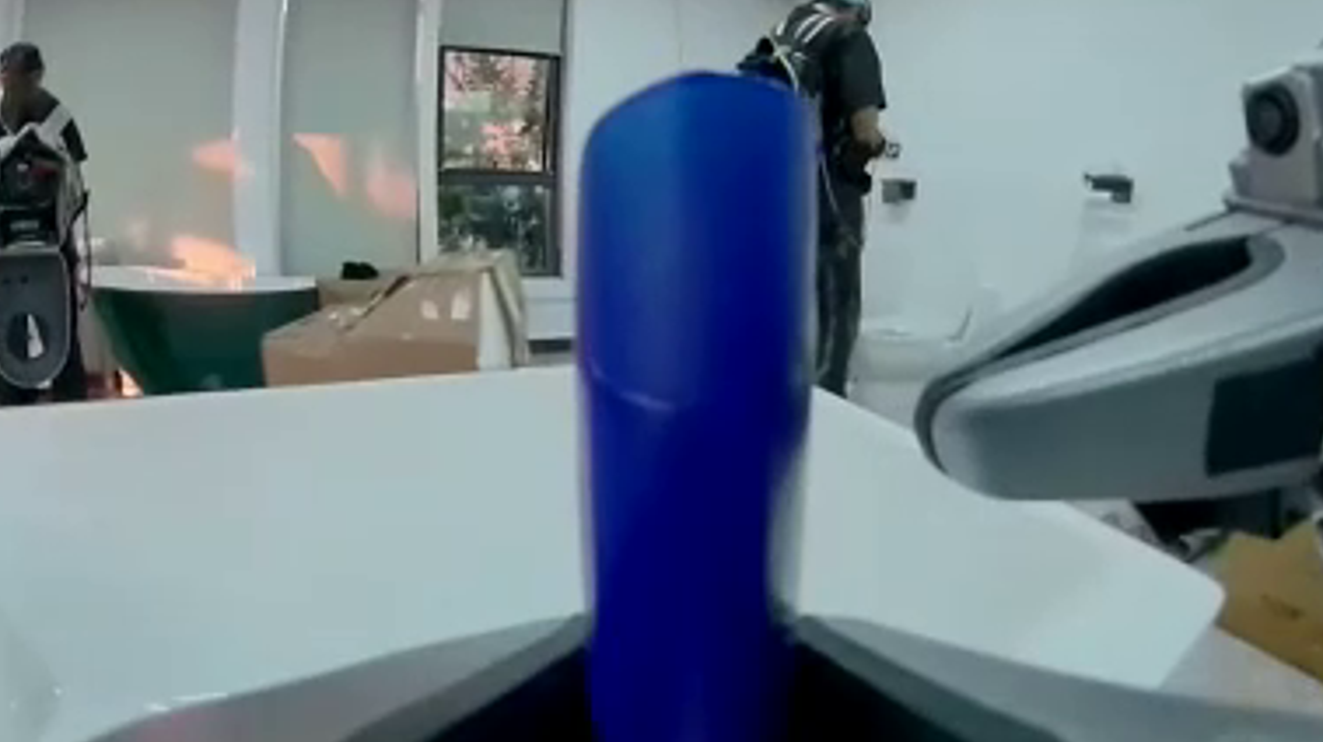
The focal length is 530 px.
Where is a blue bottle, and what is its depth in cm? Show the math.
Position in the image: (694, 512)
Opposite edges: (589, 531), (792, 531)
Apparent size = 792 - 589 = 203 px
Actual size: about 3.3 cm
Depth = focal length * actual size / apparent size = 530 * 3.3 / 203 = 8.6 cm
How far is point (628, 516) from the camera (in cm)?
8.2
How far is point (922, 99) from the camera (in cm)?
250.7
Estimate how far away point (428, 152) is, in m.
2.636
